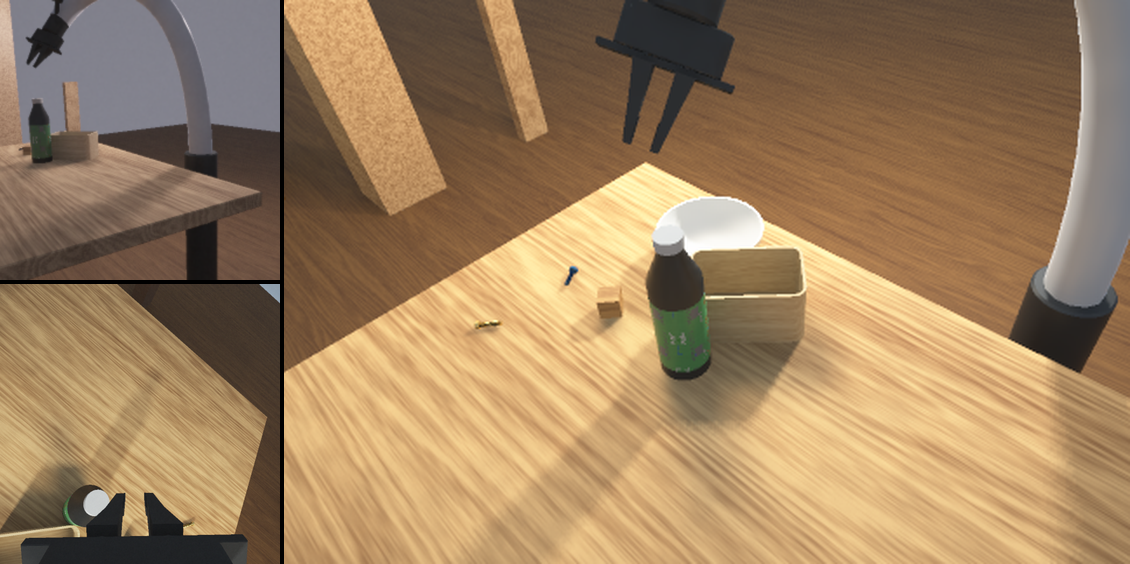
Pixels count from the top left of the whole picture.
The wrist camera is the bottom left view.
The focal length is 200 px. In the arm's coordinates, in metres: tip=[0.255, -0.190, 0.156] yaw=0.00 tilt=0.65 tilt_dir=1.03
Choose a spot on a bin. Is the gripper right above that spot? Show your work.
Bin: at (11, 544)
Spot straight below the gripper: (107, 503)
Error right in the picture ≈ -0.114 m
Error up in the picture ≈ -0.054 m
Picture right, in the arm's axes = (cos(yaw), sin(yaw)) = (cos(0.00), sin(0.00)) = (1.000, 0.000)
Picture up, in the arm's axes = (-sin(yaw), cos(yaw)) = (0.000, 1.000)
Move = error right · picture right + error up · picture up = -0.114 · (1.000, 0.000) + (-0.054) · (0.000, 1.000) = (-0.114, -0.054) m
New position = tip + move = (0.255, -0.190) + (-0.114, -0.054) = (0.141, -0.244) m
Length of the move = √((-0.114)² + (-0.054)²) = 0.126 m
Lined up (within 0.02 m)? 0.126 ≥ 0.02, so no
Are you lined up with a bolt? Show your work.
Bolt: at (189, 524)
Spot straight below the gripper: (107, 503)
Error right in the picture ≈ 0.241 m
Error up in the picture ≈ -0.031 m
Picture right, in the arm's axes = (cos(yaw), sin(yaw)) = (cos(0.00), sin(0.00)) = (1.000, 0.000)
Picture up, in the arm's axes = (-sin(yaw), cos(yaw)) = (0.000, 1.000)
Move = error right · picture right + error up · picture up = 0.241 · (1.000, 0.000) + (-0.031) · (0.000, 1.000) = (0.241, -0.031) m
New position = tip + move = (0.255, -0.190) + (0.241, -0.031) = (0.496, -0.221) m
Length of the move = √(0.241² + (-0.031)²) = 0.243 m
Lined up (within 0.02 m)? 0.243 ≥ 0.02, so no
